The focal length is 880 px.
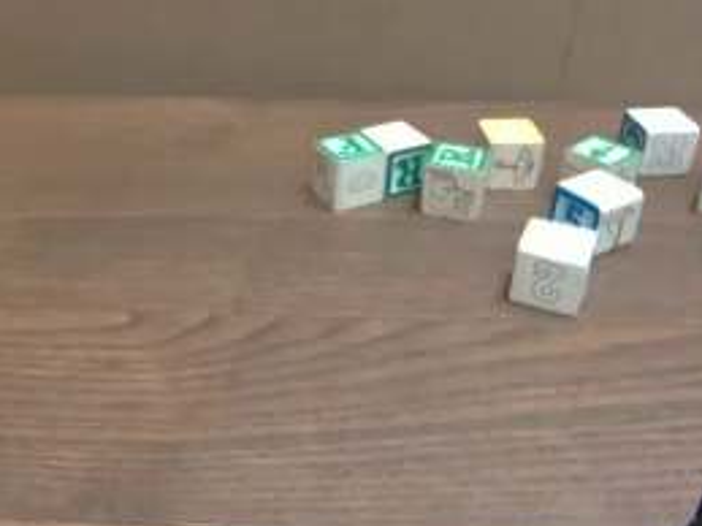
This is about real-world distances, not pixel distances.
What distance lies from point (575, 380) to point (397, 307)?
8.2 centimetres

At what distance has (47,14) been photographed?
1.917 ft

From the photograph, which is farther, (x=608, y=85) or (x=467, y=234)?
(x=608, y=85)

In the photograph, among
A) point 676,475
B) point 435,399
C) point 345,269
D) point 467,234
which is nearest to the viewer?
point 676,475

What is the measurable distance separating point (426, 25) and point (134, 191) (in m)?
0.23

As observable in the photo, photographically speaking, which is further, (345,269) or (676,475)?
(345,269)

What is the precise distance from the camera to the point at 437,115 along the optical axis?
60.0 centimetres

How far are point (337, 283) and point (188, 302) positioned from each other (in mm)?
72

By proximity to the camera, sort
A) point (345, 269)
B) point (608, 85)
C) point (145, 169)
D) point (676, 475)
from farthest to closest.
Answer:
1. point (608, 85)
2. point (145, 169)
3. point (345, 269)
4. point (676, 475)

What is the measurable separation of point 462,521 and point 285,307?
0.13 m

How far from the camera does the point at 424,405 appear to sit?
0.36 meters

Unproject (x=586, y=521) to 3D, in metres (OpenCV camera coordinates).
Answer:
(0.078, 0.087, 0.318)

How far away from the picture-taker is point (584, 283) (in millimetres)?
403

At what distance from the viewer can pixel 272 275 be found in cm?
42.8

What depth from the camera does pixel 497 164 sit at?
19.78 inches

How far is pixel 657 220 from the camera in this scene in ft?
1.62

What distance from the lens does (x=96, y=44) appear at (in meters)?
0.60

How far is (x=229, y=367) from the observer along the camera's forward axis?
0.37 meters

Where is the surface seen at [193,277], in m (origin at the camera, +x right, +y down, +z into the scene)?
(-0.077, 0.007, 0.424)

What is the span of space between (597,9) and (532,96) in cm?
6.9

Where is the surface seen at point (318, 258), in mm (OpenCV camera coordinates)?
(-18, -2, 444)

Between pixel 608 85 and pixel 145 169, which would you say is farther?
pixel 608 85

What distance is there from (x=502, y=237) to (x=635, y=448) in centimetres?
14.7
